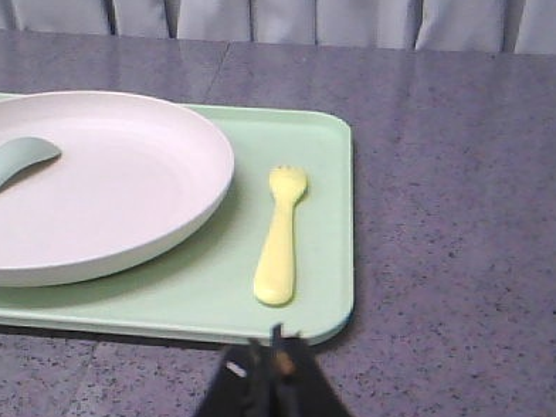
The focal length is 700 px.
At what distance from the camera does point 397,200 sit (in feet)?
1.564

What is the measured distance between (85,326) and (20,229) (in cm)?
10.9

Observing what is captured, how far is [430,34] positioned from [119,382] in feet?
1.773

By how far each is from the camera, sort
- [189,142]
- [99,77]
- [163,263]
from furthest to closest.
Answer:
[99,77], [189,142], [163,263]

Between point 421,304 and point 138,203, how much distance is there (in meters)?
0.190

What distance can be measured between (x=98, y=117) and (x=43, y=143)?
0.053 metres

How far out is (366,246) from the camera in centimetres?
43.0

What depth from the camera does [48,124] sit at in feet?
1.712

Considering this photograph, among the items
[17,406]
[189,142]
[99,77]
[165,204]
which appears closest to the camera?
[17,406]

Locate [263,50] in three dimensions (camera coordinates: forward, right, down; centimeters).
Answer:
(72.9, -1.6, -16.5)

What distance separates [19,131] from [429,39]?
17.15 inches

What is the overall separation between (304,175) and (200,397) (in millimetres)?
201

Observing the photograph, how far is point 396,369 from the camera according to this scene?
1.127 ft

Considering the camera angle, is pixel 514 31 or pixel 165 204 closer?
pixel 165 204

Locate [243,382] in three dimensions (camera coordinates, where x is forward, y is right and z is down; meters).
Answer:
(0.097, -0.005, 0.024)

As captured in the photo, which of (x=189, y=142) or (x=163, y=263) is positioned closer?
(x=163, y=263)

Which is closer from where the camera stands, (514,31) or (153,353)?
(153,353)

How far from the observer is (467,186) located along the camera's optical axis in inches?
19.55

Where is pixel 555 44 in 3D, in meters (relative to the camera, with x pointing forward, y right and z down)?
(0.736, 0.286, -0.169)

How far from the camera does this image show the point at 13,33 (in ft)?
2.475

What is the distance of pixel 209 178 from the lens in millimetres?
458

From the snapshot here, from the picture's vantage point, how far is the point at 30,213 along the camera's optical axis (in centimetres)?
43.7

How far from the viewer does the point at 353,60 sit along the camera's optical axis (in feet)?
2.330
